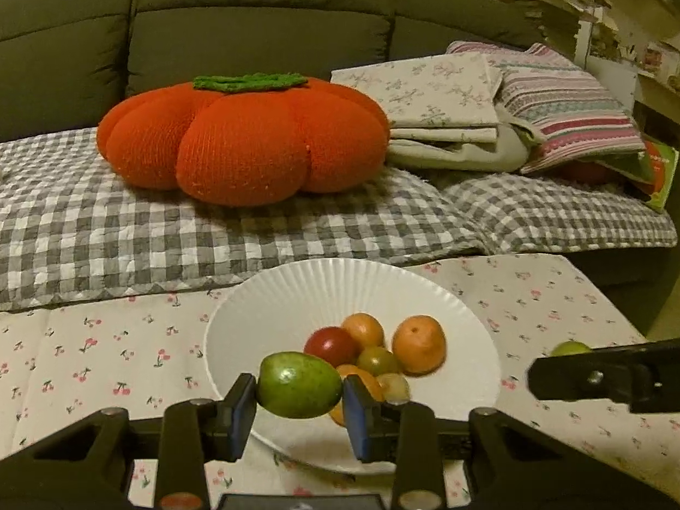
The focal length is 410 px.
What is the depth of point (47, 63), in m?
0.641
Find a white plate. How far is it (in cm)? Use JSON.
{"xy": [270, 313], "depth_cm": 32.0}
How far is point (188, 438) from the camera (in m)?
0.084
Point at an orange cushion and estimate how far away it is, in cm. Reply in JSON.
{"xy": [249, 149], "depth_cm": 35.2}
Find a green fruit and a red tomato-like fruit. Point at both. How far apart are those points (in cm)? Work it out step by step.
Green fruit: at (298, 385), depth ≈ 14.0 cm
Red tomato-like fruit: at (334, 343), depth ≈ 28.4 cm
Difference across the image ≈ 2.5 cm
Depth difference = 28.4 - 14.0 = 14.4 cm
Distance = √(difference across the image² + depth difference²) = √(2.5² + 14.4²) = 14.6 cm
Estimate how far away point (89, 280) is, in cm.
34.6
